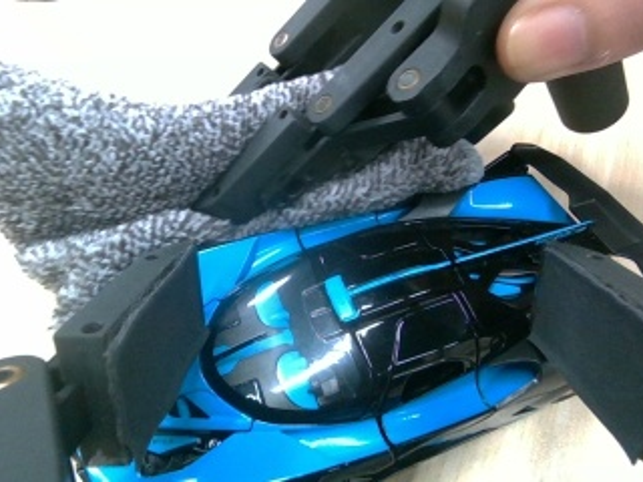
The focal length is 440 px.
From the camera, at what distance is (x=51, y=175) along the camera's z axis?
0.102 m

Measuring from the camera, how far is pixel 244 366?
0.095 meters

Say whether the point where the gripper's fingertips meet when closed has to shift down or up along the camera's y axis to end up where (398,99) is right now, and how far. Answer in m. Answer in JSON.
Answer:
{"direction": "up", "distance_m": 0.035}

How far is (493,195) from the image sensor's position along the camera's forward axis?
0.128m

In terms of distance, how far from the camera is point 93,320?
0.061 meters

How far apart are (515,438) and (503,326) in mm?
36

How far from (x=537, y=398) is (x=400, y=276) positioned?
4.4 centimetres

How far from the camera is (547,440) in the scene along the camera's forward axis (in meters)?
0.112

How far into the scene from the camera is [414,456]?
0.309 feet

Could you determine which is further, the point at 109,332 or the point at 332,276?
the point at 332,276

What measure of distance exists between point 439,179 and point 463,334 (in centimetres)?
4.8

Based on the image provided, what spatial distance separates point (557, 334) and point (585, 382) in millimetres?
10

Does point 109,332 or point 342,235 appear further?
point 342,235

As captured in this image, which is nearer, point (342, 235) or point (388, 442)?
point (388, 442)

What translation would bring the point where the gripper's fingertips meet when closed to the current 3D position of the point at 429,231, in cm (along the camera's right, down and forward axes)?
(1.7, -0.9, 0.1)

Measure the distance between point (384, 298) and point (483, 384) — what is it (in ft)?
0.095

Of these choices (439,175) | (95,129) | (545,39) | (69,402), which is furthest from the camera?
(439,175)

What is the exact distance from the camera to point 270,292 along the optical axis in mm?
107

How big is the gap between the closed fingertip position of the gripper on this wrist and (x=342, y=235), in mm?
10

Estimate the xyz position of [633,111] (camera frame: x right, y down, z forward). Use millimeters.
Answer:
(157, -65, 216)

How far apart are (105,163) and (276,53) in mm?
57

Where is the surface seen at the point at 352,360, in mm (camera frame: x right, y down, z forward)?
(7, 25, 92)

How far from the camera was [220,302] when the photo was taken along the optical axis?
0.349 feet

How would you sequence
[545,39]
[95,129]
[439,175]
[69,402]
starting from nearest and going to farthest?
[69,402] → [545,39] → [95,129] → [439,175]

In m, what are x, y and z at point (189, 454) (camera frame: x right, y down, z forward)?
(-0.026, 0.042, 0.086)

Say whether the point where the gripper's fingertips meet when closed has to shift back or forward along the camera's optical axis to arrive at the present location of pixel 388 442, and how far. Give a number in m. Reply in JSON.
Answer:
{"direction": "back", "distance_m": 0.025}

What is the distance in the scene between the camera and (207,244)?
0.117 metres
